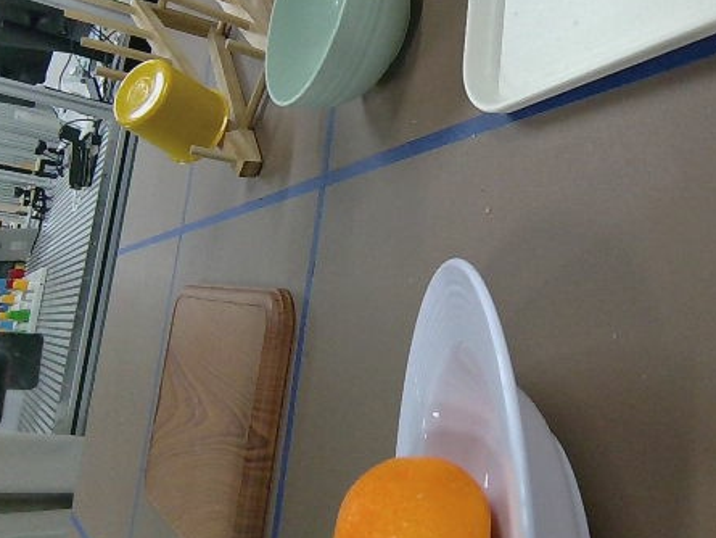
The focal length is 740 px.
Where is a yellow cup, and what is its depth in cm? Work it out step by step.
Position in the image: (163, 105)
Edge pixels: (124, 79), (219, 141)
Apparent size = √((219 - 124)² + (141 - 79)²) = 113 px
Actual size ≈ 9.4 cm
Distance from the camera = focal length · actual size / apparent size = 740 · 9.4 / 113 = 61.6 cm
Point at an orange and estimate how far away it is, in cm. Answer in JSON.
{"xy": [412, 524], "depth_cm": 25.2}
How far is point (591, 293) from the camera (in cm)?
28.5
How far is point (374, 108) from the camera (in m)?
0.483
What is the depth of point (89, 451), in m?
1.064
